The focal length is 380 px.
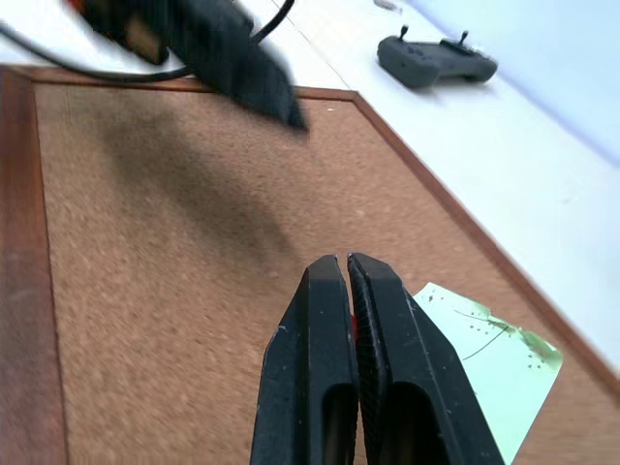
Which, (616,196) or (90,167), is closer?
(90,167)

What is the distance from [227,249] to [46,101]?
154 mm

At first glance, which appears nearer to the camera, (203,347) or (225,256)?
(203,347)

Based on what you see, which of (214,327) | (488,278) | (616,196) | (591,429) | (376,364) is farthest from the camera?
(616,196)

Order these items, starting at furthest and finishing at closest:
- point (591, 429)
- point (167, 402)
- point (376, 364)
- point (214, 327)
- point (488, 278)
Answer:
point (488, 278), point (591, 429), point (214, 327), point (167, 402), point (376, 364)

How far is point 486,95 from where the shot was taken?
0.540 metres

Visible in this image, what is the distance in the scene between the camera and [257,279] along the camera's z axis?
0.630 feet

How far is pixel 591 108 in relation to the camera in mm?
530

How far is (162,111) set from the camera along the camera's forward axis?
0.863 feet

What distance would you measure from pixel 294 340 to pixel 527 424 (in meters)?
0.176

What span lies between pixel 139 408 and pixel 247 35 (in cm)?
13.6

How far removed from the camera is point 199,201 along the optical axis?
0.707 ft

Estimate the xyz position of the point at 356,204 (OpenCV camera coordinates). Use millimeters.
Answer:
(35, -19, 261)

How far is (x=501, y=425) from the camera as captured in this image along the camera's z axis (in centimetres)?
17.9

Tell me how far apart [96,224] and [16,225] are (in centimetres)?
3.2

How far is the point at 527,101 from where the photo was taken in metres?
0.585

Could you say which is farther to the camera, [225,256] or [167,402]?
[225,256]

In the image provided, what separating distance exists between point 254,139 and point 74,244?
0.470ft

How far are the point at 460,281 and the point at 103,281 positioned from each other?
0.201 metres

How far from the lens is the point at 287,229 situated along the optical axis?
22.3 cm

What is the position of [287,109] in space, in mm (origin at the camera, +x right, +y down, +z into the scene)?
(-6, -42, 129)

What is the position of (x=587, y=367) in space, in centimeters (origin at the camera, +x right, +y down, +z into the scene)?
(16.7, 8.0, 22.4)

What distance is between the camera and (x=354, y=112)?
359 mm
